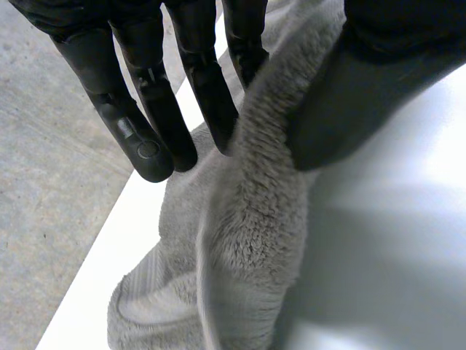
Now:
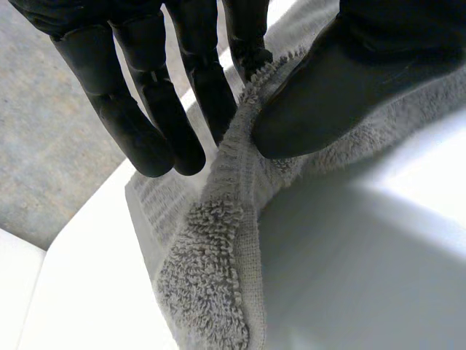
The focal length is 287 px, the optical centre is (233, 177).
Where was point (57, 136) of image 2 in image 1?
out of view
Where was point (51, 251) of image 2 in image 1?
out of view
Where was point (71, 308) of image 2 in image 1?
out of view
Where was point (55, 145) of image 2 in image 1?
out of view
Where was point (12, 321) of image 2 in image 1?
out of view
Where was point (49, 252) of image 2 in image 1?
out of view
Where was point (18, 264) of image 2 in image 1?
out of view
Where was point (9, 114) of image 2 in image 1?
out of view
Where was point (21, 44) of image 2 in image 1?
out of view
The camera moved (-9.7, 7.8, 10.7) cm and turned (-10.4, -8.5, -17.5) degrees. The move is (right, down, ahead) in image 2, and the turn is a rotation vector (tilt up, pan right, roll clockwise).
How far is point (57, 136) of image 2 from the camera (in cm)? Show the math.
Match in image 1: out of view, so can't triangulate
Estimated depth ≈ 54.7 cm
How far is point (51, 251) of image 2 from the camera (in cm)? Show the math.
Match in image 1: out of view, so can't triangulate
Estimated depth ≈ 54.4 cm
